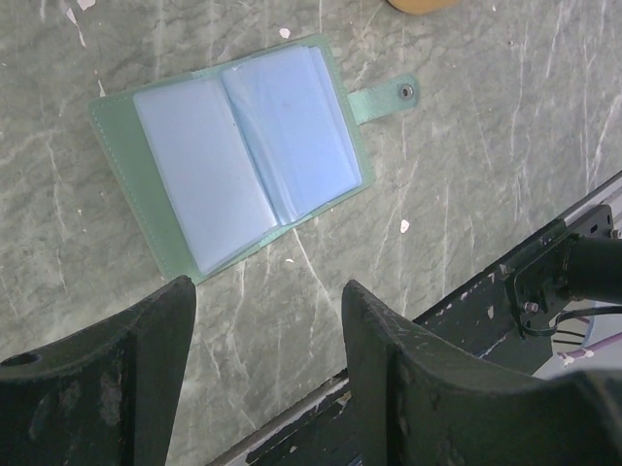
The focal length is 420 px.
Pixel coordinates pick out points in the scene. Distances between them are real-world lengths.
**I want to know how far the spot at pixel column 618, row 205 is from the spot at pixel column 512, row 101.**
About 23.9 centimetres.

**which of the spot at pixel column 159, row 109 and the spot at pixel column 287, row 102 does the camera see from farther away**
The spot at pixel column 287, row 102.

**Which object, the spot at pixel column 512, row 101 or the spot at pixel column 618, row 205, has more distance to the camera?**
The spot at pixel column 618, row 205.

